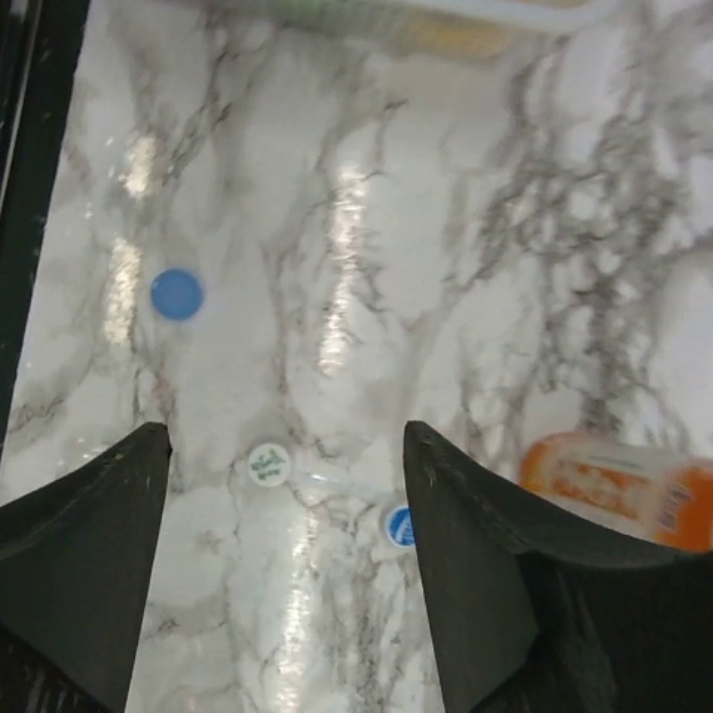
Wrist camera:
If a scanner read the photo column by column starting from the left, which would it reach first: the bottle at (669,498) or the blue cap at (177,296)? the blue cap
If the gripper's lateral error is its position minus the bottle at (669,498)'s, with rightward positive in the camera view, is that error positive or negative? negative
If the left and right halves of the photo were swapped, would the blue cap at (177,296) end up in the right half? yes
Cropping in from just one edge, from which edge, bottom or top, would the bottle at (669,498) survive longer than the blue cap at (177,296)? top
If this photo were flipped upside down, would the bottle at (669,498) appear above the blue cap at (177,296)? yes
